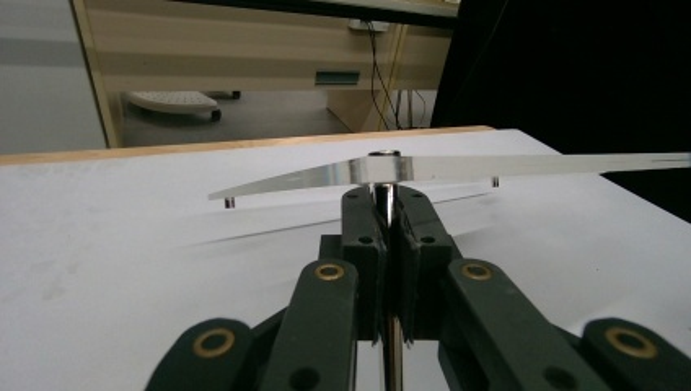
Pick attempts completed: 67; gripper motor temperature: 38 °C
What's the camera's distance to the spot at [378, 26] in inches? 57.8 inches.
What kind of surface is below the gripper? It is a table or board covered with a plain white sheet.
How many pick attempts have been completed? 67 pick attempts have been completed.
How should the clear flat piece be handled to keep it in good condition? Hold it gently and avoid bending it or dragging it against anything, so it doesn't crack or scratch.
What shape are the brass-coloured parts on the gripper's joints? Round rings
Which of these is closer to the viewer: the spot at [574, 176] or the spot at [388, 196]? That's the spot at [388, 196].
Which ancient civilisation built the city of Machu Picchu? Machu Picchu was built by the Inca civilisation.
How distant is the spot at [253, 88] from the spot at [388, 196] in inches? Somewhere around 56.5 inches.
